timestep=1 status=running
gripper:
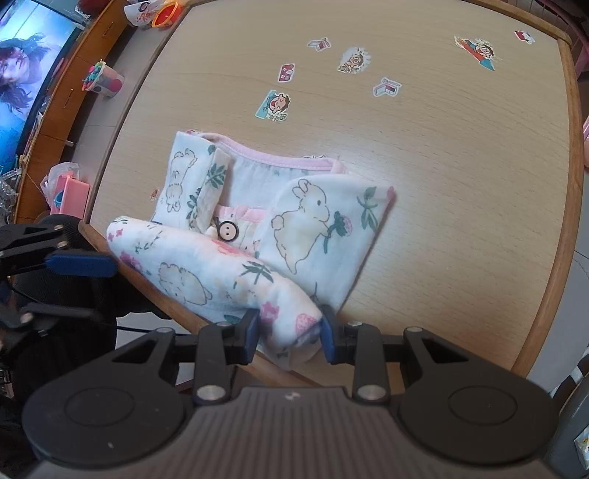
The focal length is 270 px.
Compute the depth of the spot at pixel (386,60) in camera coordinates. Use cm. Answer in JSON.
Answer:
{"value_cm": 17.5}
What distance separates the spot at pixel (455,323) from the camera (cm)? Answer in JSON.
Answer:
{"value_cm": 14.7}
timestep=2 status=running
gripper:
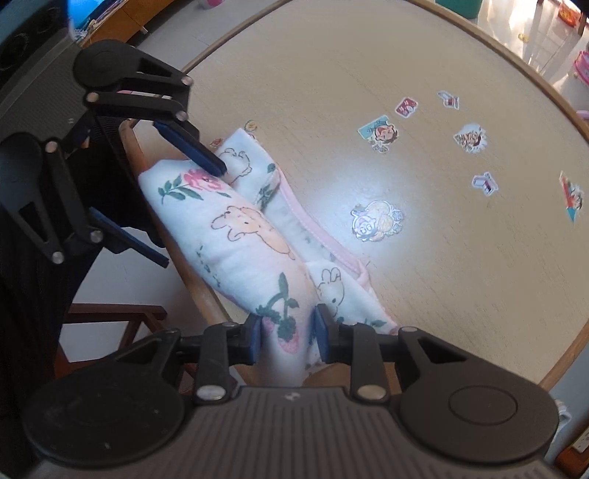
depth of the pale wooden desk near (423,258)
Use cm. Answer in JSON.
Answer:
{"value_cm": 16.7}
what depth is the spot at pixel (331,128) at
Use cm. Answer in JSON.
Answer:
{"value_cm": 20.2}
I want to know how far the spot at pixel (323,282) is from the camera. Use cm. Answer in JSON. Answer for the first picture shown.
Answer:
{"value_cm": 16.8}
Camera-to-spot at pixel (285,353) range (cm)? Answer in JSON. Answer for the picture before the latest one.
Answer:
{"value_cm": 12.9}
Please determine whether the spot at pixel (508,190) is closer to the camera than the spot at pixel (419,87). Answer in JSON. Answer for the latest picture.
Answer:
{"value": true}
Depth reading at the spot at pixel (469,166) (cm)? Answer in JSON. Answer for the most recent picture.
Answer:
{"value_cm": 16.6}
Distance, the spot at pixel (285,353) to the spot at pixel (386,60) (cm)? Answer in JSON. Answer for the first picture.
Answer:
{"value_cm": 22.3}
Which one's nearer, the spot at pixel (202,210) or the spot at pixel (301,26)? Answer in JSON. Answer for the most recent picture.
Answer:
{"value": "spot at pixel (202,210)"}
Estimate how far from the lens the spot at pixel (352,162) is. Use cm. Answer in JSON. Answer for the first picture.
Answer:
{"value_cm": 17.9}
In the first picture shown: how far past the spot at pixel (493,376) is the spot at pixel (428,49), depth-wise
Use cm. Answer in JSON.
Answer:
{"value_cm": 11.0}
